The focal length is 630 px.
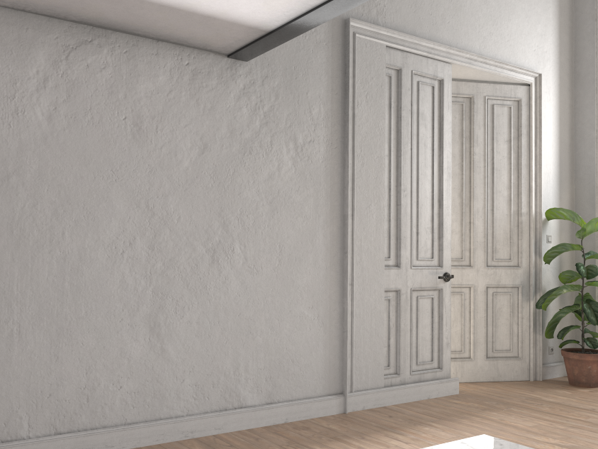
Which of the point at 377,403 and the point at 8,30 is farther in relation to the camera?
the point at 377,403

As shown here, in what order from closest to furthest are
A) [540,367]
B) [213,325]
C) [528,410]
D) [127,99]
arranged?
[127,99] → [213,325] → [528,410] → [540,367]

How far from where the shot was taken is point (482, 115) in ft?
19.5

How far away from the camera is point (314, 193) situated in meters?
4.54

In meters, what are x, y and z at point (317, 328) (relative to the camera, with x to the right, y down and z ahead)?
(0.14, 0.75, 4.51)

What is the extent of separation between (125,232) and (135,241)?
82mm

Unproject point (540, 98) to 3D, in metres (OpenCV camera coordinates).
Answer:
(2.31, -1.21, 6.07)

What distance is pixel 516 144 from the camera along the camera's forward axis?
6.03 meters

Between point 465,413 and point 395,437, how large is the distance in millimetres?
904

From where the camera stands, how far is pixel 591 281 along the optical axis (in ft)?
19.0

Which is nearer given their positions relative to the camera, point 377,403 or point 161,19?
point 161,19

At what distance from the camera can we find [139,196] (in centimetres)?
379

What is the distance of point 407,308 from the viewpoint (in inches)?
199

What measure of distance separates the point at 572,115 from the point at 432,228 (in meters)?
2.33

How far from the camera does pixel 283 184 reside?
438 centimetres

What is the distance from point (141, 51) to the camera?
12.6 ft

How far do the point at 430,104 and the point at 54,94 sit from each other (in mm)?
3065

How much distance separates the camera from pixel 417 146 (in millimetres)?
5214

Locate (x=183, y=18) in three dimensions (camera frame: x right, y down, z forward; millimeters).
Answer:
(-642, -1148, 3529)

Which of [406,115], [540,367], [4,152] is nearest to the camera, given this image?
[4,152]

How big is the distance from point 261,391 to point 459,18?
11.8 ft

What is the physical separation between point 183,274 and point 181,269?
1.4 inches

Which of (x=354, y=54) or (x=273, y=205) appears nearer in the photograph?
(x=273, y=205)
